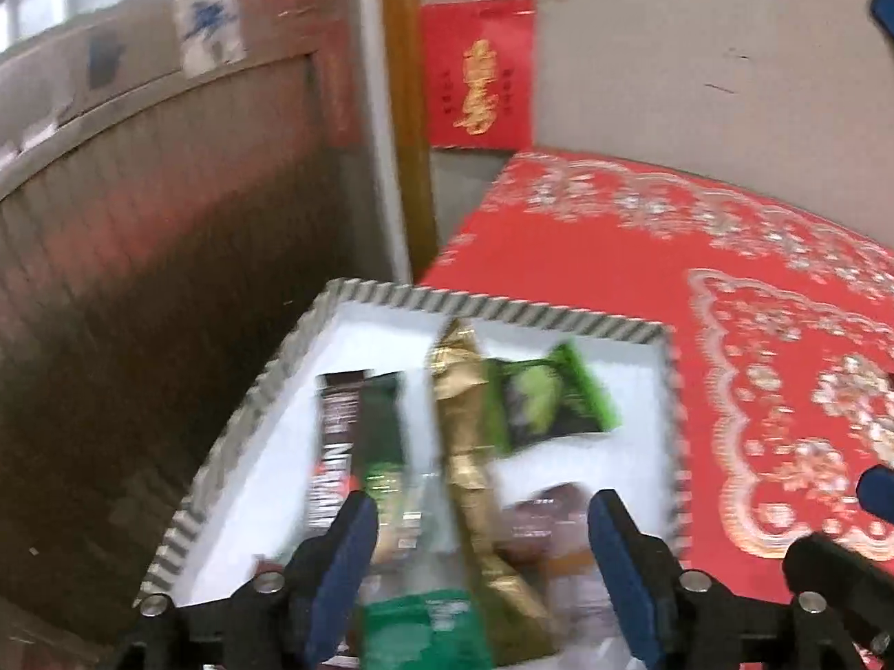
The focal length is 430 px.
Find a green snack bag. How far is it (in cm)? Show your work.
Pixel: (550, 397)
Edges: (536, 360), (554, 437)
Span in pixels = √((554 - 536)² + (437 - 360)²) = 79 px
True span ≈ 4.3 cm
Depth = focal length × true span / span in pixels = 430 × 4.3 / 79 = 23.4 cm
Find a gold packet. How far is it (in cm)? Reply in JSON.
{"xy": [515, 615], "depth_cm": 14.2}
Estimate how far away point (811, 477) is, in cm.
20.9
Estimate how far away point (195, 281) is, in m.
0.330
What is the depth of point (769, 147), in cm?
47.8
